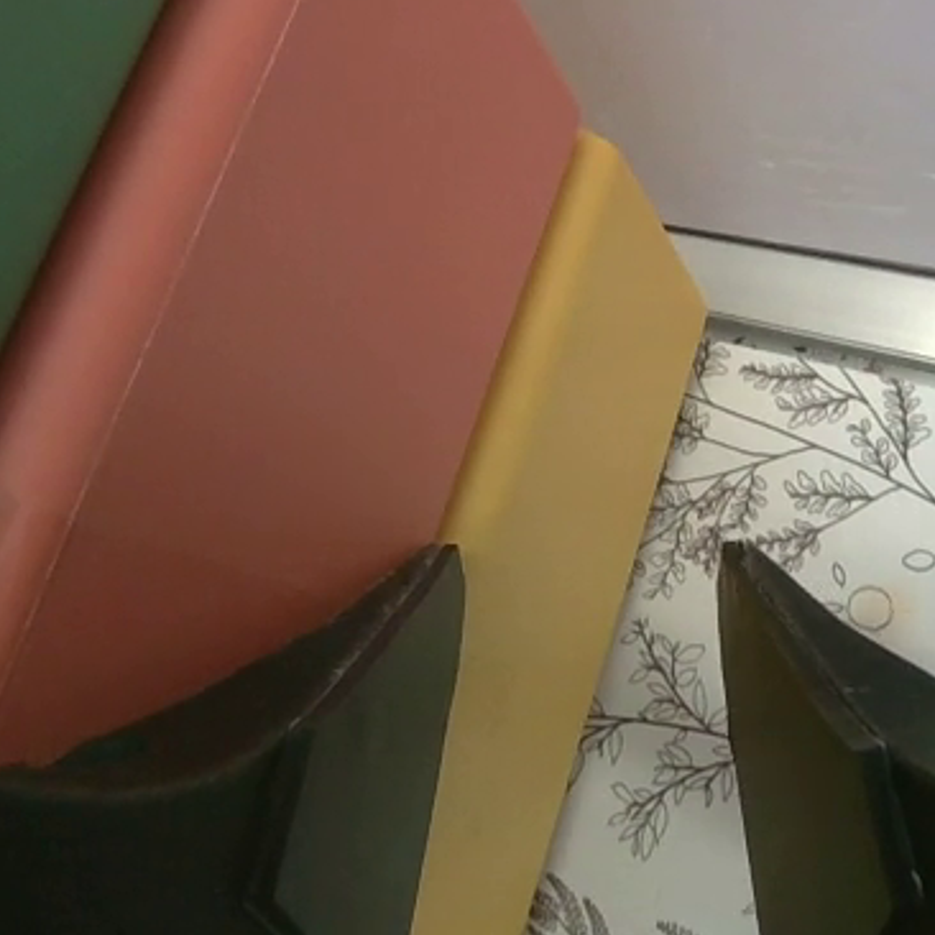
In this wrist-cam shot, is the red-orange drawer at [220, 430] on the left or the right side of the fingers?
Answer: Left.
